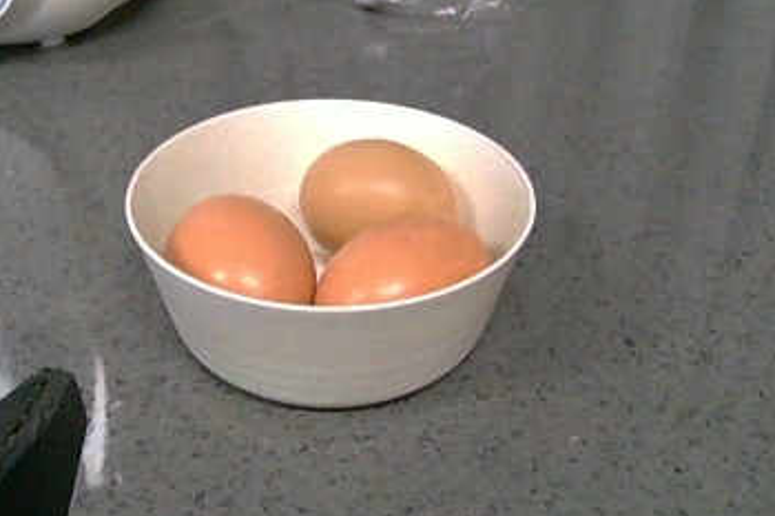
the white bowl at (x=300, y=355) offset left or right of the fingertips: 2 cm to the left
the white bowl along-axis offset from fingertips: 10 cm
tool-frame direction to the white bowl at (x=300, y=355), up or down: down
